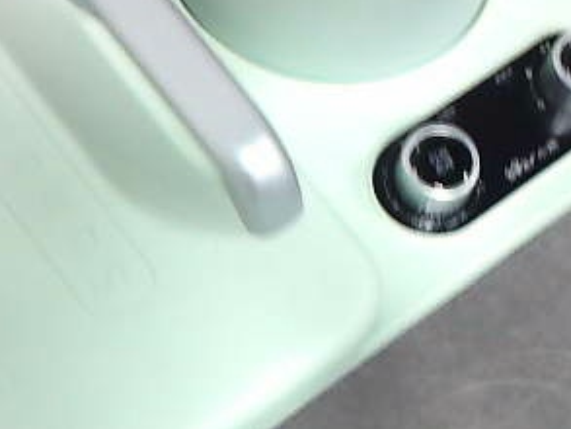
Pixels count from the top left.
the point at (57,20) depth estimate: 14.1 inches
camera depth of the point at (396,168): 14.4 inches
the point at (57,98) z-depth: 13.6 inches
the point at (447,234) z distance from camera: 14.4 inches
